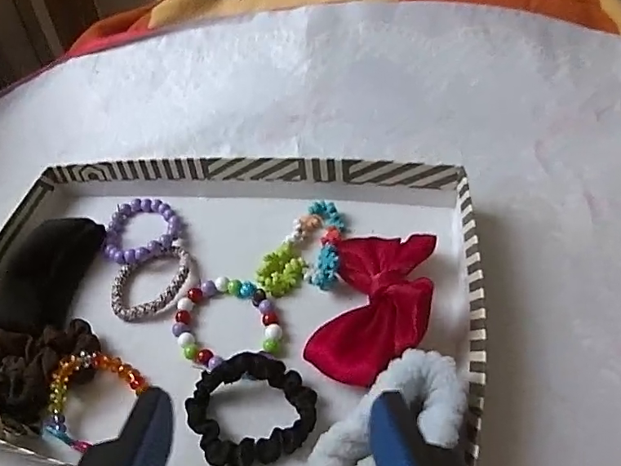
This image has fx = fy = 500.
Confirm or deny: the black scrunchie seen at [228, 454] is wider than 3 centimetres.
Yes.

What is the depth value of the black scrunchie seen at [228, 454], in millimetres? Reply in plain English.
The black scrunchie seen at [228, 454] is at a depth of 227 millimetres.

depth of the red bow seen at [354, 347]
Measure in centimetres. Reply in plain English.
The depth of the red bow seen at [354, 347] is 25.3 centimetres.

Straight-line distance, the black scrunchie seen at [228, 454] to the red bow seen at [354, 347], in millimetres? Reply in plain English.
The straight-line distance between the black scrunchie seen at [228, 454] and the red bow seen at [354, 347] is 84 millimetres.

